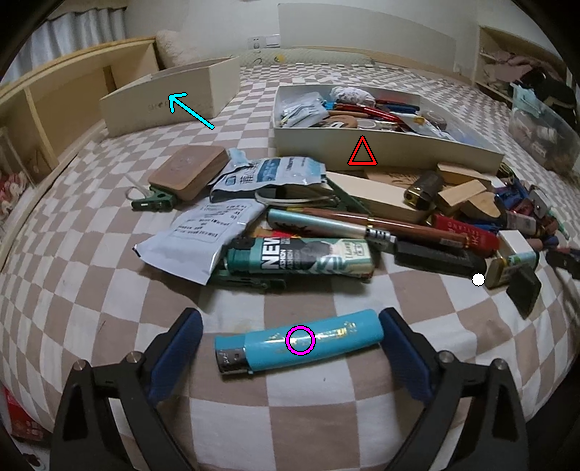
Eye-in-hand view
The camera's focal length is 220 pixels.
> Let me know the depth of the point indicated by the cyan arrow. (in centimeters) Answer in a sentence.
The point indicated by the cyan arrow is at a depth of 32.8 centimeters.
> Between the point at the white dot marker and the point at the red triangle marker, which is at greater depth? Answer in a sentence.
As for the point at the white dot marker and the point at the red triangle marker, the farther away is the point at the red triangle marker.
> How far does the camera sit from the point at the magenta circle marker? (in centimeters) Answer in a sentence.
The point at the magenta circle marker is at a depth of 9.5 centimeters.
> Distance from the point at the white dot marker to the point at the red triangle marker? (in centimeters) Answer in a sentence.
The Euclidean distance from the point at the red triangle marker to the point at the white dot marker measures 15.7 centimeters.
